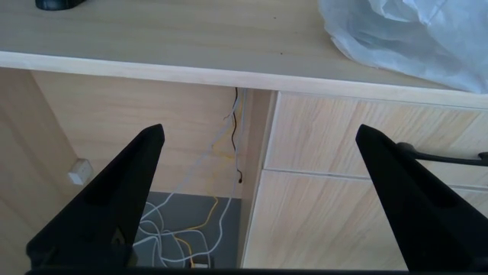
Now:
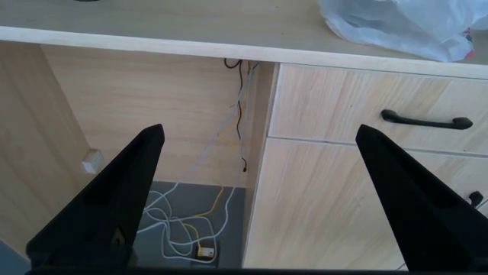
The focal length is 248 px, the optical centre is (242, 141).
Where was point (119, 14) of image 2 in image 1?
[89, 27]
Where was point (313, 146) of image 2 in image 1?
[315, 179]
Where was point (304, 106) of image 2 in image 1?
[306, 138]
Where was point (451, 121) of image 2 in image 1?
[475, 157]
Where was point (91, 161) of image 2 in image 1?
[78, 172]
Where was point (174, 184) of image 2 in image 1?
[169, 195]
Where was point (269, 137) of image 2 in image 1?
[265, 169]
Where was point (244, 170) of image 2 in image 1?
[239, 182]
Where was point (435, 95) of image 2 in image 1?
[459, 127]
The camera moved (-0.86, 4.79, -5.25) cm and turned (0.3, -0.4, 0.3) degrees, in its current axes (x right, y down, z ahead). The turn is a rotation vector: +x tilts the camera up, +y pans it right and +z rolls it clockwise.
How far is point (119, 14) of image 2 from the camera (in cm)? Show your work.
Match in image 1: (89, 27)
Lens distortion: small
Without the rotation = (89, 27) rotated by (-0.3, 0.4, -0.3) degrees = (91, 30)
Disparity in x = 91 - 119 = -28 px
Pixels from centre = 91 - 242 = -151 px
Depth = (focal length * move right - pixels from centre * move ahead) / disparity = (248 * (-0.86) - (-151) * (-5.25)) / (-28) = (-213.28 - 792.75) / (-28) = -1006.03 / (-28) = 35.9 cm
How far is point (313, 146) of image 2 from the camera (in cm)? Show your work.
Match in image 1: (315, 179)
Lens distortion: small
Without the rotation = (315, 179) rotated by (-0.3, 0.4, -0.3) degrees = (317, 180)
Disparity in y = 180 - 146 = 34 px
Pixels from centre = 180 - 141 = 39 px
Depth = (focal length * move down - pixels from centre * move ahead) / disparity = (248 * 4.79 - 39 * (-5.25)) / 34 = (1187.92 - (-204.75)) / 34 = 1392.67 / 34 = 41.0 cm
